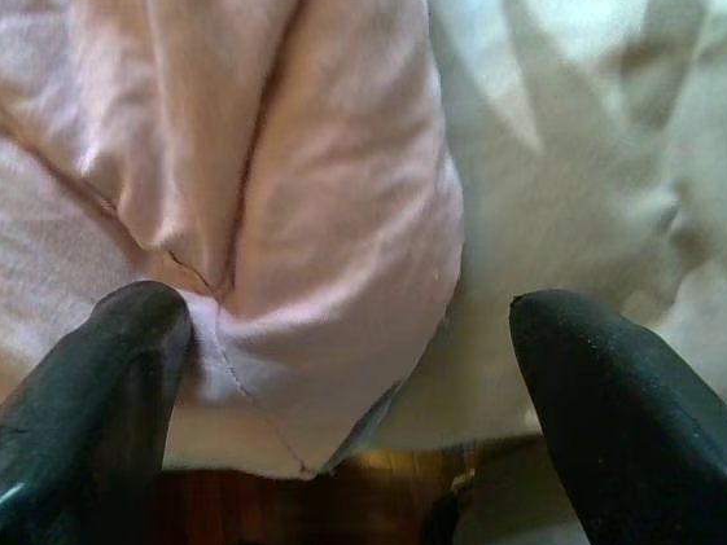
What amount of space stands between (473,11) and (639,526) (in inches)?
4.23

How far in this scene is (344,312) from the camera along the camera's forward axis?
0.319 ft

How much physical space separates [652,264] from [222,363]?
0.10 meters

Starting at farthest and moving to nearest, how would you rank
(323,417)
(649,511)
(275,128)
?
(323,417) → (275,128) → (649,511)

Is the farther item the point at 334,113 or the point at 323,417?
the point at 323,417

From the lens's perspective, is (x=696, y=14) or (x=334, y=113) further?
(x=696, y=14)

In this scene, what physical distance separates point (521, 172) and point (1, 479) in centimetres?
10.9

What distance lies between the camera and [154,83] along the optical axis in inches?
3.16

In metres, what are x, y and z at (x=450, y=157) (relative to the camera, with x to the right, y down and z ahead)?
(0.019, -0.026, 0.117)

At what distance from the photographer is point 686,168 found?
0.385 ft

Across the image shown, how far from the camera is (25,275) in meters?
0.09

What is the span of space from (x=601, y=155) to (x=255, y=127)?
7.9 centimetres

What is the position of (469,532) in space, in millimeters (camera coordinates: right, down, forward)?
(40, 100, 197)

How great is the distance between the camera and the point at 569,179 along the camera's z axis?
120 millimetres

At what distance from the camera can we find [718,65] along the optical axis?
0.11 m

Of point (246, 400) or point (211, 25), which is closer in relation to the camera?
point (211, 25)

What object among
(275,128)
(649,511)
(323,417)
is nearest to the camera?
(649,511)

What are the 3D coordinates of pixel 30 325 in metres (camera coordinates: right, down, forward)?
(-0.063, 0.010, 0.096)

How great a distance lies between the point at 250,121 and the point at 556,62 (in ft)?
0.24

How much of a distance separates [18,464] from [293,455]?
0.07 m

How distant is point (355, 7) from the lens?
0.08 metres

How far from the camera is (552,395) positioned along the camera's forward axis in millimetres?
89

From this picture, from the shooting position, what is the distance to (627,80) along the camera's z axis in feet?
0.38
